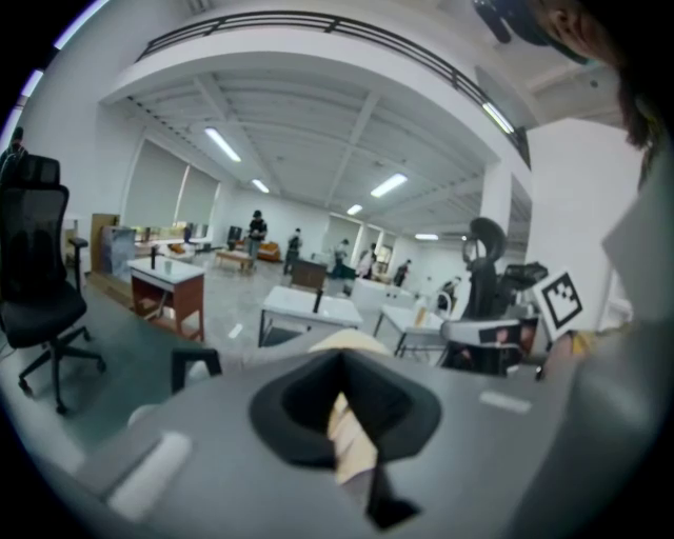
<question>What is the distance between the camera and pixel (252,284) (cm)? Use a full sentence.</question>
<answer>Looking through the camera, pixel (252,284) is about 325.3 cm away.</answer>
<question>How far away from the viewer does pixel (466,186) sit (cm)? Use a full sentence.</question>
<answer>Pixel (466,186) sits 204.3 cm from the camera.</answer>
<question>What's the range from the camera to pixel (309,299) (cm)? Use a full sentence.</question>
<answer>The depth of pixel (309,299) is 128.8 cm.</answer>
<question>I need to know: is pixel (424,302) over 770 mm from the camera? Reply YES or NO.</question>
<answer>YES</answer>
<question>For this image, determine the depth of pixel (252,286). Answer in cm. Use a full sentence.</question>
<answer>The range from the camera to pixel (252,286) is 314.7 cm.</answer>
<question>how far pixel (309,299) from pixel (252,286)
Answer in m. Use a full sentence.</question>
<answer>The estimated distance from pixel (252,286) to pixel (309,299) is 2.455 m.</answer>
